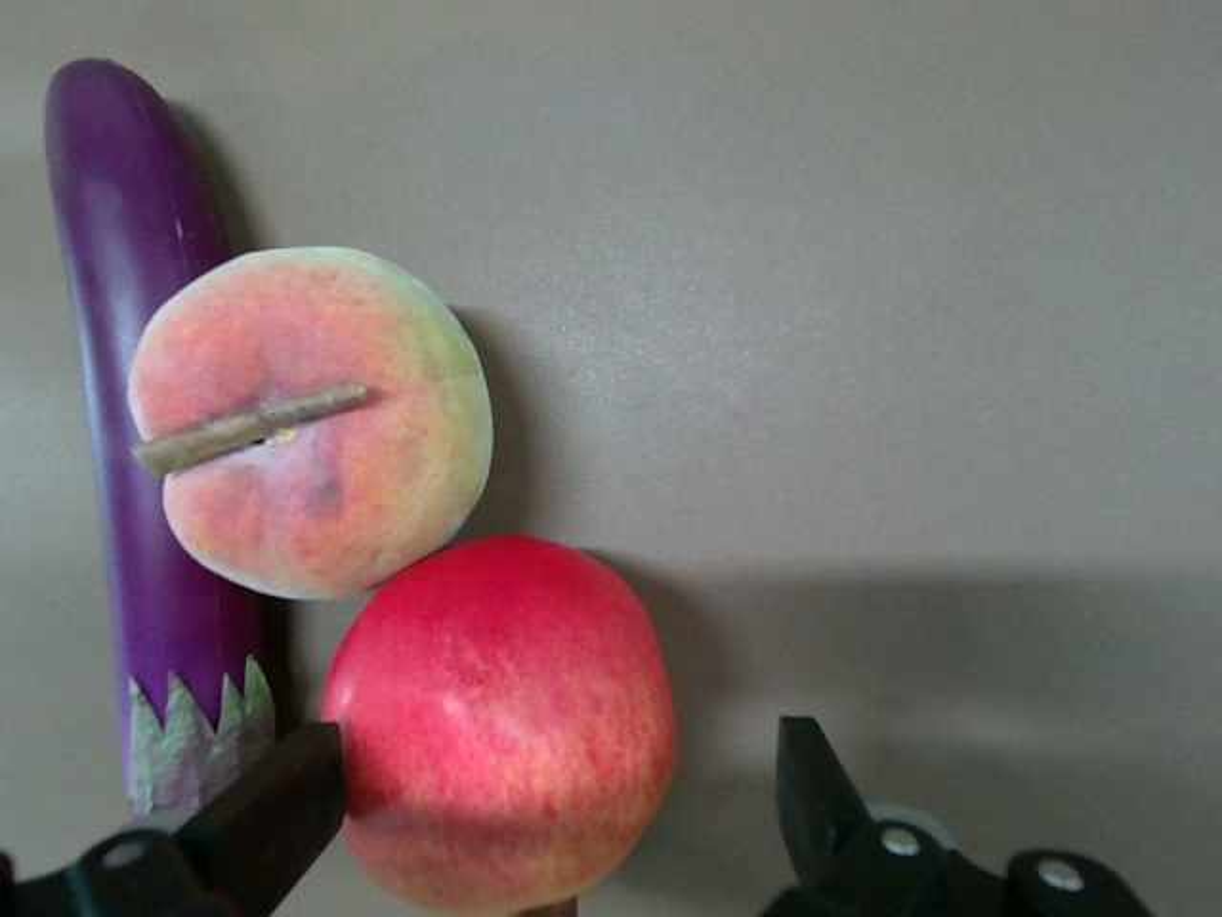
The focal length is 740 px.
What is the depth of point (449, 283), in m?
0.212
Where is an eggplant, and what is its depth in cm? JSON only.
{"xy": [138, 214], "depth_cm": 19.1}
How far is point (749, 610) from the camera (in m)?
0.194
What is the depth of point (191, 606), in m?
0.187
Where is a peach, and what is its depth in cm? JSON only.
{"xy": [316, 352], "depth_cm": 14.8}
